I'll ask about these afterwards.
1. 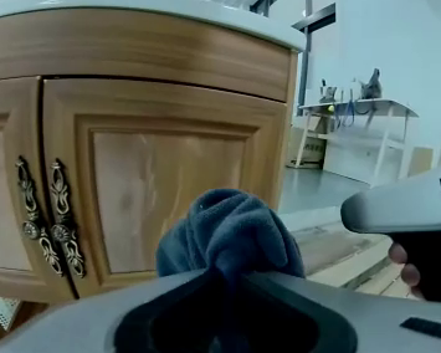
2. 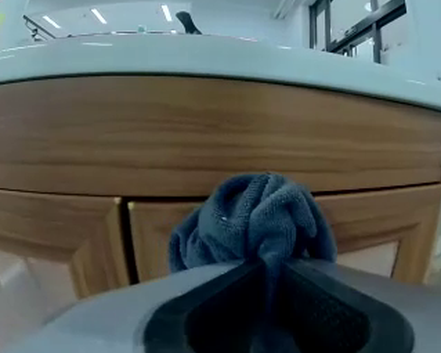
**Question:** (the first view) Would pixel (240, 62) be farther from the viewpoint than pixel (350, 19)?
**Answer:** no

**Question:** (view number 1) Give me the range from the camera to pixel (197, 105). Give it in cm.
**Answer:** about 19.0 centimeters

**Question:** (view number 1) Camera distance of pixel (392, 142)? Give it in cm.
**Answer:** about 120.0 centimeters

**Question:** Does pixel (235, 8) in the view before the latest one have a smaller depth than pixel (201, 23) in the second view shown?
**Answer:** yes

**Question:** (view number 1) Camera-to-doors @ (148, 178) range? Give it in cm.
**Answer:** about 20.1 centimeters

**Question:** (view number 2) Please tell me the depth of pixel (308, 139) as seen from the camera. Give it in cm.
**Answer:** about 12.5 centimeters

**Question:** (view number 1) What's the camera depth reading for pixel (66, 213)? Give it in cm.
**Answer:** about 16.8 centimeters

